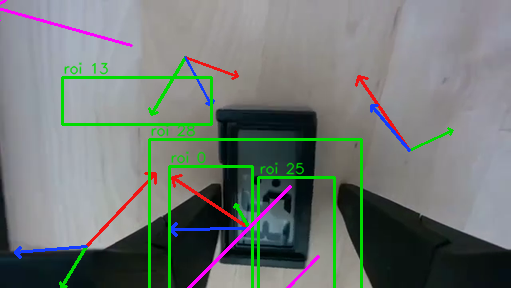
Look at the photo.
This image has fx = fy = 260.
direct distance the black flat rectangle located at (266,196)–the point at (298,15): 2.3 inches
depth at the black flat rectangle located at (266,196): 3.6 inches
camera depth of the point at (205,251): 3.2 inches
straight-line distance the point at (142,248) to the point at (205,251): 1.1 inches
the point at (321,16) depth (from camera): 3.1 inches
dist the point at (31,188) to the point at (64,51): 2.1 inches
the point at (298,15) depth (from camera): 3.1 inches
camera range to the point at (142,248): 2.3 inches
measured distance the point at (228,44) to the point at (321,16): 1.2 inches
